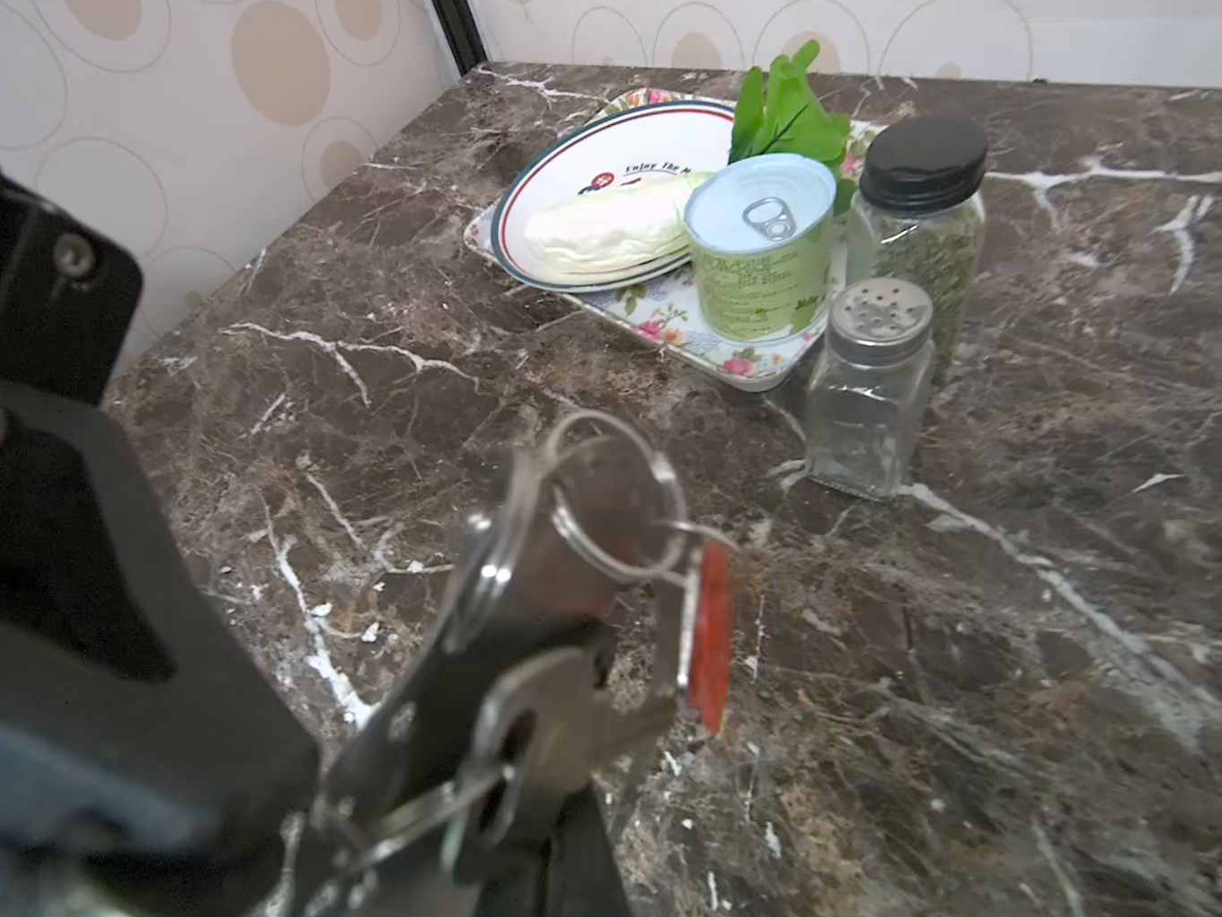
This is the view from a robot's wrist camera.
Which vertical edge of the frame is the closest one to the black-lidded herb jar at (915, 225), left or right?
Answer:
Right.
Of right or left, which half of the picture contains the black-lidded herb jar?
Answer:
Right.
